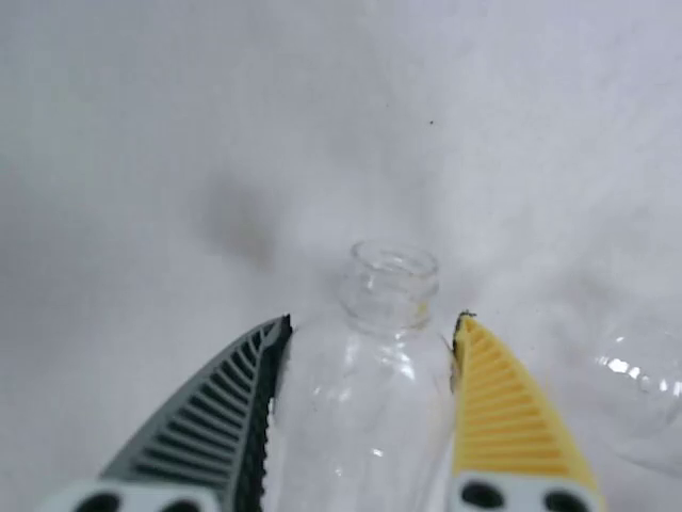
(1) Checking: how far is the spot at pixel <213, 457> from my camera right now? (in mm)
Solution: about 82 mm
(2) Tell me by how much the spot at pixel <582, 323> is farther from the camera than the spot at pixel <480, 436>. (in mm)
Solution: about 54 mm
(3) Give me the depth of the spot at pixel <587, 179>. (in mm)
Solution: about 133 mm
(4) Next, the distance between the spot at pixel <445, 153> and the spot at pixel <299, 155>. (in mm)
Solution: about 39 mm
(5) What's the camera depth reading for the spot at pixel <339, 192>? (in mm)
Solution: about 131 mm
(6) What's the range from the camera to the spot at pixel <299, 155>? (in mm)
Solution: about 127 mm
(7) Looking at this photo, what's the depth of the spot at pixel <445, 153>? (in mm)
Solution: about 129 mm
